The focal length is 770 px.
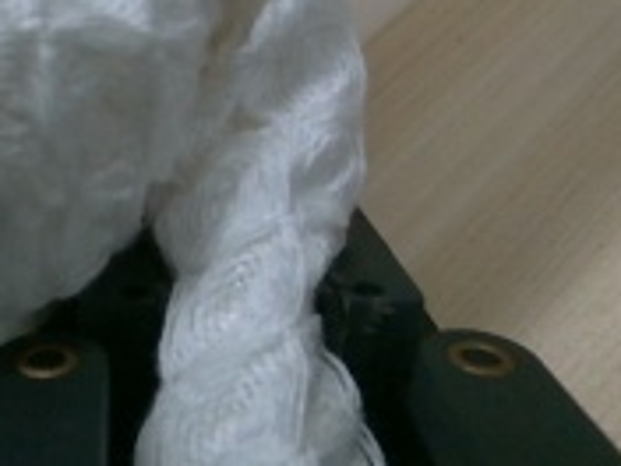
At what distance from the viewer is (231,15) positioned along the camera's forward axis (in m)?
0.076

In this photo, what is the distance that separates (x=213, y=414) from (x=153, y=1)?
0.037 metres

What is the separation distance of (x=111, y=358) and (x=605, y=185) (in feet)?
0.340

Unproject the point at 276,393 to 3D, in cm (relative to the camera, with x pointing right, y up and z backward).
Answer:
(-0.3, -1.4, -6.9)

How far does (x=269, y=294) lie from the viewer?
7.3cm

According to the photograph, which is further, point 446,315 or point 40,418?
point 446,315

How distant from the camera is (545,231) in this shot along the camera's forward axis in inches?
5.78

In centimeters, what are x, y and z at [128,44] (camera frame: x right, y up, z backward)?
(-1.6, 1.7, -6.5)

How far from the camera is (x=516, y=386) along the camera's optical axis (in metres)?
0.075

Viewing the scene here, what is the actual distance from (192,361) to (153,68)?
27mm

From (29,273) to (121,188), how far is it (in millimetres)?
12

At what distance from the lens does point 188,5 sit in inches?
2.73

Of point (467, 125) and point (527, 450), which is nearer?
point (527, 450)

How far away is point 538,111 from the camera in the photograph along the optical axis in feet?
0.517

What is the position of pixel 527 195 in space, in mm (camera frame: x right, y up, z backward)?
(38, 7, -150)

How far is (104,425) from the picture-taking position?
64mm

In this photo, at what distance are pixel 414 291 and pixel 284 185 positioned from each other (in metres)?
0.019

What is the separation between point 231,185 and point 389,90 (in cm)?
9.2

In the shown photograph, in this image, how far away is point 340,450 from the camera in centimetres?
7.1

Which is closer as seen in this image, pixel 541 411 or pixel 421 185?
pixel 541 411

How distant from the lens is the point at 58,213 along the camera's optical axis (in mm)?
69
